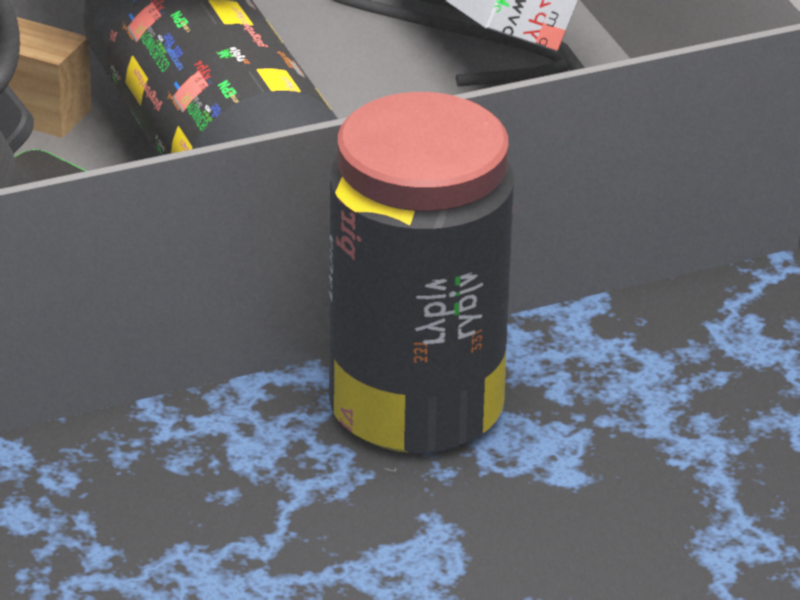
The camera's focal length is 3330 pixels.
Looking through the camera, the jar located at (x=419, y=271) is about 4.4 ft away.
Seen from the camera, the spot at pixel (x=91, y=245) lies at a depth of 4.5 ft.
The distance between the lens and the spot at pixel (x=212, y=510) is 4.5 ft.
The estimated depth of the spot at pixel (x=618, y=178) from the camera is 4.8 ft.
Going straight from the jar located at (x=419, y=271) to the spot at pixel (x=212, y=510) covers 0.4 ft.
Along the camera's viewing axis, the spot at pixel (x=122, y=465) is 4.6 ft out.
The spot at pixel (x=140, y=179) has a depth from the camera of 4.5 ft.
